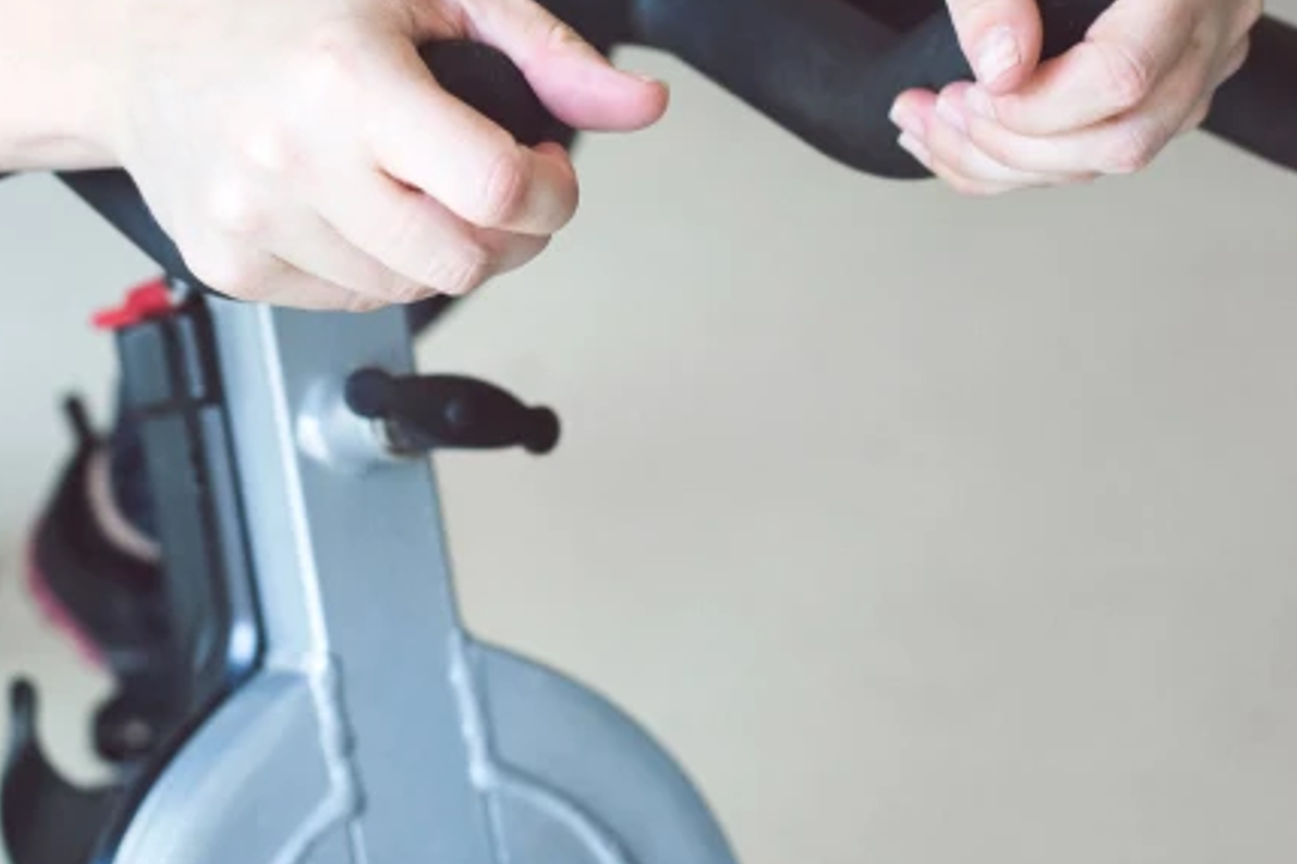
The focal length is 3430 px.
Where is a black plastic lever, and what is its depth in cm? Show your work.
Position in the image: (450, 413)
Edge pixels: (346, 395), (559, 432)
Size in pixels = √((559 - 346)² + (432 - 395)²) = 216 px
Physical size ≈ 5.8 cm
Distance = focal length · physical size / size in pixels = 3430 · 5.8 / 216 = 92.1 cm
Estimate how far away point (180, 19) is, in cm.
78.5
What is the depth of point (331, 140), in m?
0.744
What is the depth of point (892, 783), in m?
1.787
